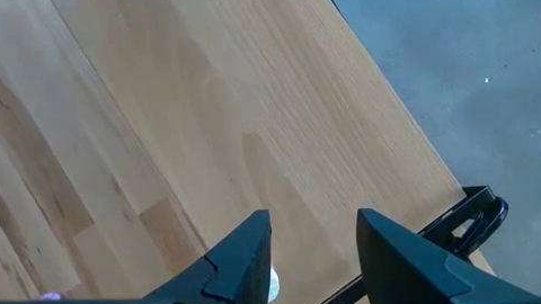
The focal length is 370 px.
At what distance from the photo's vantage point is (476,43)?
1.372 metres

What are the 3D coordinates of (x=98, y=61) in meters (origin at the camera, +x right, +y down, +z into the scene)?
(-0.136, -0.072, 0.295)

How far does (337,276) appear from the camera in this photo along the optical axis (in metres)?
0.277

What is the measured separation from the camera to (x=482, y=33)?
138.0 cm

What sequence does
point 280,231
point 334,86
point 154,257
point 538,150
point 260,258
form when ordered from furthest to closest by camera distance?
point 538,150 → point 154,257 → point 334,86 → point 280,231 → point 260,258

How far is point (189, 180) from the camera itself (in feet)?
0.929

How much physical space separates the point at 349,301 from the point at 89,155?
13.27 inches

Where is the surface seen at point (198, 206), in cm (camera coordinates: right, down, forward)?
(-5.4, 4.2, 28.0)

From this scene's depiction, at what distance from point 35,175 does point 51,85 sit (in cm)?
10.8

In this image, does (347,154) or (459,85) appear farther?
(459,85)

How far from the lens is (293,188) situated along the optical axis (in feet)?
0.941

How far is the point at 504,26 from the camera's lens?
139.2cm

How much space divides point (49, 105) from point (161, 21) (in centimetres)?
22.3

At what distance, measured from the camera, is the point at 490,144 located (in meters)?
1.312

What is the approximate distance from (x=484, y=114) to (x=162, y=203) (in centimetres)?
130.7

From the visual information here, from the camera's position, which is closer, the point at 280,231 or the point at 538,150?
the point at 280,231

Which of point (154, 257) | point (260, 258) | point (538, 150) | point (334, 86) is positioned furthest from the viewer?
point (538, 150)

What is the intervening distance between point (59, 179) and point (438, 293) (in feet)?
1.489

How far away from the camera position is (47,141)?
0.430 meters

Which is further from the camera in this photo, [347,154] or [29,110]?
[29,110]

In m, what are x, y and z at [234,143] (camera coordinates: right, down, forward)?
(-0.027, -0.006, 0.290)

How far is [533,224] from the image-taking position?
127.8 centimetres

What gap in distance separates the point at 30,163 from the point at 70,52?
0.458ft
